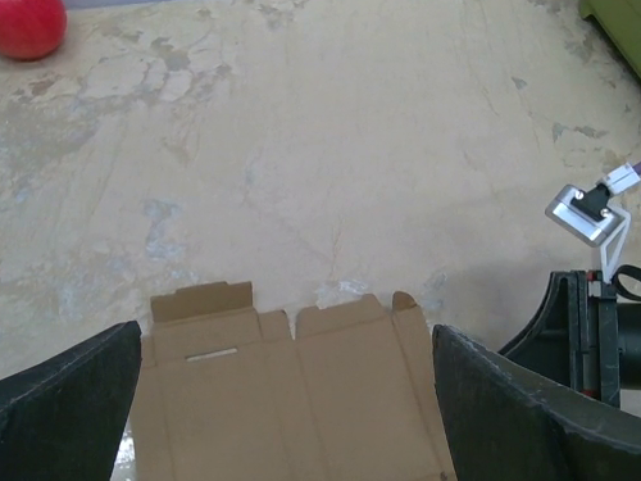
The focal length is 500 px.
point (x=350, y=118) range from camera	50.0 centimetres
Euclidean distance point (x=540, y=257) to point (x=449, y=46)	26.3 centimetres
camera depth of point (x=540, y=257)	46.9 centimetres
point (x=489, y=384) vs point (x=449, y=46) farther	point (x=449, y=46)
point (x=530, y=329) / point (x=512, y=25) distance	43.6 centimetres
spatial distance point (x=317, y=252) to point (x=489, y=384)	33.0 centimetres
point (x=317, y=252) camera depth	43.0 centimetres
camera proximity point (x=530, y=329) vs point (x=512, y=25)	point (x=530, y=329)
